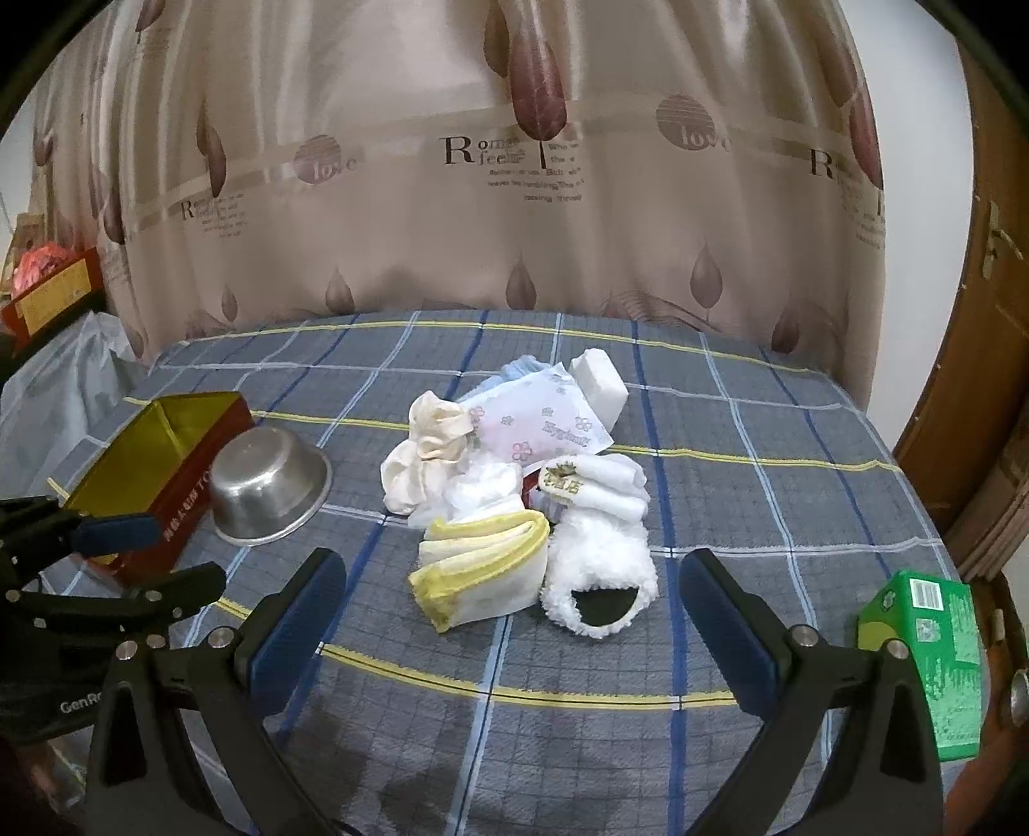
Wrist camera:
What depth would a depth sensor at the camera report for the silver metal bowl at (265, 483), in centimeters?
25.8
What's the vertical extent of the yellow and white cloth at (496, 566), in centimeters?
6.5
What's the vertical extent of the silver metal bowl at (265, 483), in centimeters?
3.9
